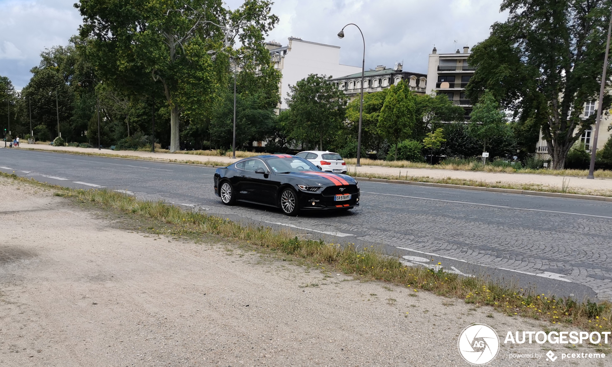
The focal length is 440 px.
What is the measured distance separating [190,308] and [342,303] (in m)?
1.45

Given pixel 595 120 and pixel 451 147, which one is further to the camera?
pixel 451 147

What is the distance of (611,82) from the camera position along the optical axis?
3553 cm

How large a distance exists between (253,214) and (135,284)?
5876 mm

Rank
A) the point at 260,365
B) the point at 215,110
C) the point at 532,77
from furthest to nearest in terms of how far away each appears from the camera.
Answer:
1. the point at 215,110
2. the point at 532,77
3. the point at 260,365

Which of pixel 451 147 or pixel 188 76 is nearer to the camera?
pixel 188 76

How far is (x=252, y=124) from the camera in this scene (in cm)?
5872

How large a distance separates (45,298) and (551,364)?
4422 millimetres

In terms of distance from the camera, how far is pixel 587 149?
5222 cm

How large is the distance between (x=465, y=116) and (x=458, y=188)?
58156 millimetres

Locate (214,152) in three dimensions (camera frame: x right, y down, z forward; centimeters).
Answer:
(-920, -314, 4394)

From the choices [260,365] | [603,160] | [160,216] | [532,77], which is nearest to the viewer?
[260,365]

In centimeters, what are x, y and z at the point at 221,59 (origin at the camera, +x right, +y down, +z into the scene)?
(-814, -1202, 4234)

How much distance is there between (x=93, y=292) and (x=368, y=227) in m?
5.71

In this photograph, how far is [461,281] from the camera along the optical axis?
16.3 feet

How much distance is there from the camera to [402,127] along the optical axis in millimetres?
41969

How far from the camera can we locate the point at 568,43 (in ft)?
119

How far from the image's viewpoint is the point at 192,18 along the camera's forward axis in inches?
1689

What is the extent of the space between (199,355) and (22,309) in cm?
191

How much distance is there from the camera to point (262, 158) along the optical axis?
452 inches

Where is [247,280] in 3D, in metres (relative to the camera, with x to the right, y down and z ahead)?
(-0.66, 1.10, 5.00)

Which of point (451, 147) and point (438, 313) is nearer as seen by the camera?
point (438, 313)

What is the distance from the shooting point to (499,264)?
636 centimetres
